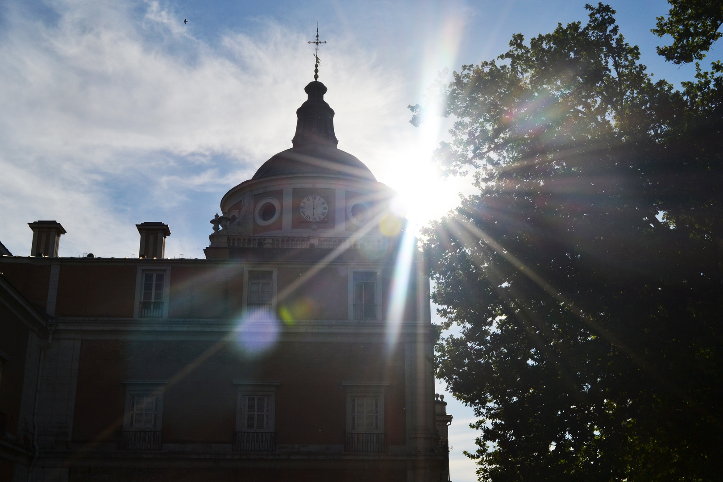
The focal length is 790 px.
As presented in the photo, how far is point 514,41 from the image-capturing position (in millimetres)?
23234

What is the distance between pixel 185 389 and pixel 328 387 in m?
4.48

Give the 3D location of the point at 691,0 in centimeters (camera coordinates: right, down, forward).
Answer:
(820, -598, 1958)

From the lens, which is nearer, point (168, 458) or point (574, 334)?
point (574, 334)

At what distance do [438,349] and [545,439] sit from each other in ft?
12.7

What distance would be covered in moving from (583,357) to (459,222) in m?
4.92

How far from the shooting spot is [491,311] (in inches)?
854

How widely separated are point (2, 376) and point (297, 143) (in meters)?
23.8

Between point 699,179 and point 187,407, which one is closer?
point 699,179

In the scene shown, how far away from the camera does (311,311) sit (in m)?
25.9

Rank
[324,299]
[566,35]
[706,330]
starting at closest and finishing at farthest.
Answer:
[706,330], [566,35], [324,299]

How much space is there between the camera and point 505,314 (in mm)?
21422

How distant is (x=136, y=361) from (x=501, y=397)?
11.6 metres

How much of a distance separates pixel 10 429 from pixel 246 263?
856 centimetres

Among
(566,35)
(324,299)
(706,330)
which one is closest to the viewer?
(706,330)

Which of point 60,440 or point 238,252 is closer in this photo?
point 60,440

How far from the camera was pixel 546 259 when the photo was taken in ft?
66.5

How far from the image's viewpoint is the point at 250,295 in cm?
2605

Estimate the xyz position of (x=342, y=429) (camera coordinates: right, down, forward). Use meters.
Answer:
(-0.59, 5.85, 24.47)

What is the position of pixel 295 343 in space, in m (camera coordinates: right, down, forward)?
(-2.13, 3.31, 25.44)

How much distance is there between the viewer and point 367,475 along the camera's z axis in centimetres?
2389

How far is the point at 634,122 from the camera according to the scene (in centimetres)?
1975

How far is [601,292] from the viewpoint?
19.5m
